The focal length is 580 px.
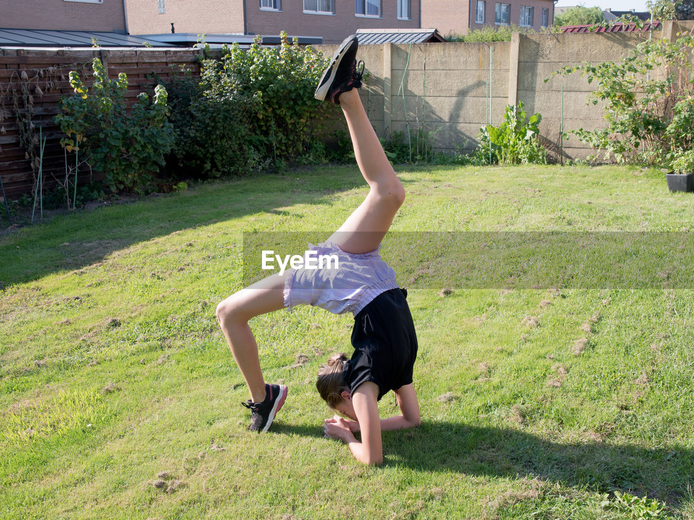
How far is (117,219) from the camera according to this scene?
23.6 feet

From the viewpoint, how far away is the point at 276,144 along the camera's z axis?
33.9ft

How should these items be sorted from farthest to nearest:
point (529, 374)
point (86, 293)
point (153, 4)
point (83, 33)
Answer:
point (153, 4) > point (83, 33) > point (86, 293) > point (529, 374)

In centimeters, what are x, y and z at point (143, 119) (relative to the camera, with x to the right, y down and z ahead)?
(-286, -198, 815)

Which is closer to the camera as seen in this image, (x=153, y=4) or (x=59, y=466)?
(x=59, y=466)

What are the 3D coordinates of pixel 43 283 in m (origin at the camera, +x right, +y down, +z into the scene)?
(-2.68, 0.20, 5.11)

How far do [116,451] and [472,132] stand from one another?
8.95 meters

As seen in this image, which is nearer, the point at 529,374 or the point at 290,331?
the point at 529,374

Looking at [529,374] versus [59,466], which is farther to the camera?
[529,374]

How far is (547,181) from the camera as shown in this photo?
8165 millimetres

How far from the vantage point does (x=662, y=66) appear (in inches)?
336

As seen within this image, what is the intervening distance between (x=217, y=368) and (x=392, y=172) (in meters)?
1.76

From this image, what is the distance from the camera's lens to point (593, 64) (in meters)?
9.16

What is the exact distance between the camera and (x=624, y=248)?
203 inches

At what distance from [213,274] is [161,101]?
13.2ft

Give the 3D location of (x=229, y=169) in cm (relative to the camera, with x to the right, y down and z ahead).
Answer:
(-191, -148, 946)

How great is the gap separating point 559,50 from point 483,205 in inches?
159

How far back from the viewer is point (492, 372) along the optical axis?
132 inches

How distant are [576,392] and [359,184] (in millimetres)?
6063

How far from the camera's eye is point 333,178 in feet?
30.7

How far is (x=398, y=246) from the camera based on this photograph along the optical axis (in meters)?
5.66

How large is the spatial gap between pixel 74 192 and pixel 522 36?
7337mm

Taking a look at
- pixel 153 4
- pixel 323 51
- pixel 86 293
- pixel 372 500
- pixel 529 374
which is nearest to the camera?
pixel 372 500
